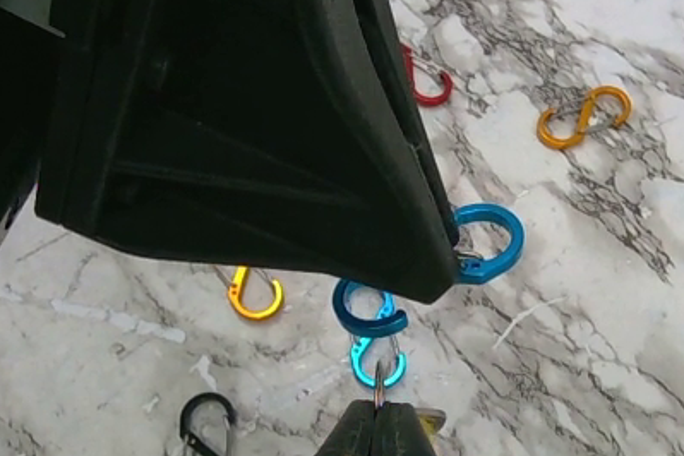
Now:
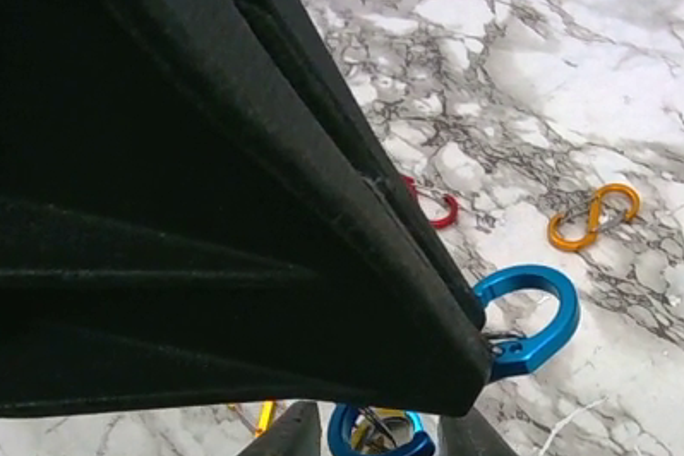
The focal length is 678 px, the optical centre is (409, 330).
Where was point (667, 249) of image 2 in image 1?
[648, 161]
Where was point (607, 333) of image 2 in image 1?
[578, 235]
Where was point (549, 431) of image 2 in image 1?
[510, 320]
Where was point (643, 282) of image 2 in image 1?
[620, 190]
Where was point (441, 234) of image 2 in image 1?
[432, 111]
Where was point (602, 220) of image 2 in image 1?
[592, 122]
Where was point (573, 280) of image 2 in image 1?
[554, 178]
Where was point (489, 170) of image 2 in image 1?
[488, 51]
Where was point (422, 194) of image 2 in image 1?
[418, 67]
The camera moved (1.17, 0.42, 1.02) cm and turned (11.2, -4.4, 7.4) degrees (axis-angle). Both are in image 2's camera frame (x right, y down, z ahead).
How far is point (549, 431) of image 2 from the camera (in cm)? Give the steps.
In image 1: (510, 320)
Lens distortion: small
With the camera's turn undone = (510, 320) rotated by (-11.2, 4.4, -7.4) degrees = (572, 438)
Shift in x = 572 - 549 = 23 px
Pixels from centre = 572 - 409 = 163 px
Depth = (focal length * move right - pixels from centre * move ahead) / shift = (678 * 1.17 - 163 * 1.02) / 23 = (793.26 - 166.26) / 23 = 627 / 23 = 27.3 cm
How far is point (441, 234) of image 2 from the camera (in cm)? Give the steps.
In image 1: (432, 111)
Lens distortion: small
With the camera's turn undone = (432, 111) rotated by (-11.2, 4.4, -7.4) degrees = (463, 245)
Shift in x = 463 - 441 = 22 px
Pixels from centre = 463 - 409 = 54 px
Depth = (focal length * move right - pixels from centre * move ahead) / shift = (678 * 1.17 - 54 * 1.02) / 22 = (793.26 - 55.08) / 22 = 738.18 / 22 = 33.6 cm
